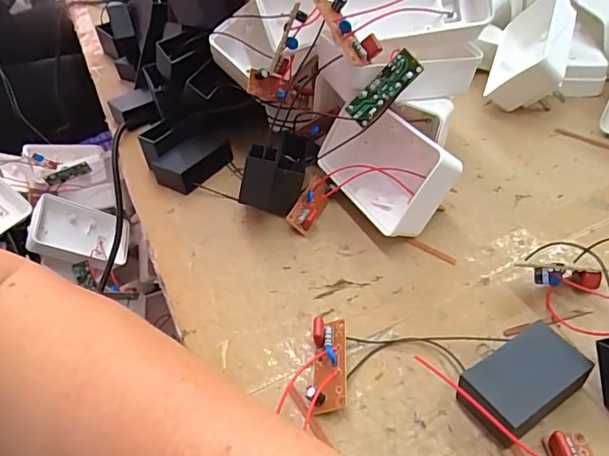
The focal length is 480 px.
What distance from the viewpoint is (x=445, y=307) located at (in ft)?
0.80

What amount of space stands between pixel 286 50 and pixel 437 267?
0.16m

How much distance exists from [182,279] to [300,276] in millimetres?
67

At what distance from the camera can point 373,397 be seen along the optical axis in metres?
0.21

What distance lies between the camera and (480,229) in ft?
0.92

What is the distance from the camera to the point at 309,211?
29.1 cm

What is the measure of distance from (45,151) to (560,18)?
1.819 feet

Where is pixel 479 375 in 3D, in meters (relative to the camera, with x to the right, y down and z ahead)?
(0.072, 0.061, 0.195)

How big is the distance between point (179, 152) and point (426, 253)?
0.18m

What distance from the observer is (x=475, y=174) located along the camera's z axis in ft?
1.05

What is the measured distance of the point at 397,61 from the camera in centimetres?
25.2

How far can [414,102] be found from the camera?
28.8cm

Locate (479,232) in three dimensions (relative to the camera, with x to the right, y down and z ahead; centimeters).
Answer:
(10.4, 0.2, 27.9)

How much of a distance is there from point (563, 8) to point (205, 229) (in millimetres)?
307

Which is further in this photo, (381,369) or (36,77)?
(36,77)

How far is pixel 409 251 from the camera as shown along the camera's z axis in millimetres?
273

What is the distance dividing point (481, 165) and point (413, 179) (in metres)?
0.08

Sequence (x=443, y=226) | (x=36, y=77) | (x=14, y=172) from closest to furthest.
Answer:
(x=443, y=226) → (x=14, y=172) → (x=36, y=77)

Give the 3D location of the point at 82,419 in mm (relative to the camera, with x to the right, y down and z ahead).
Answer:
(-73, 63, 161)

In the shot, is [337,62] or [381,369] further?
[337,62]

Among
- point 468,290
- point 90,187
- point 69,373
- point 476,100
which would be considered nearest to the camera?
point 69,373

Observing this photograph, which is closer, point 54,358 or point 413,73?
point 54,358

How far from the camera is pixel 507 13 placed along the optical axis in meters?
0.44
